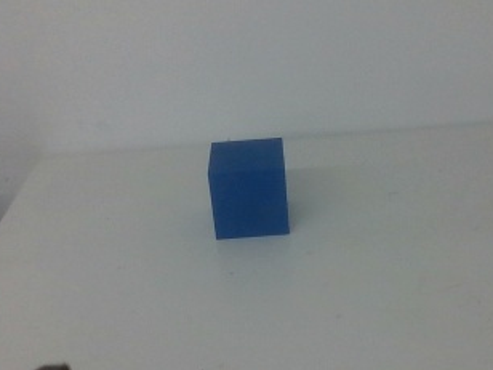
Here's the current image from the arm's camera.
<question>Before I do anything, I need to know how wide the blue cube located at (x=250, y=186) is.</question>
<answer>5 cm</answer>
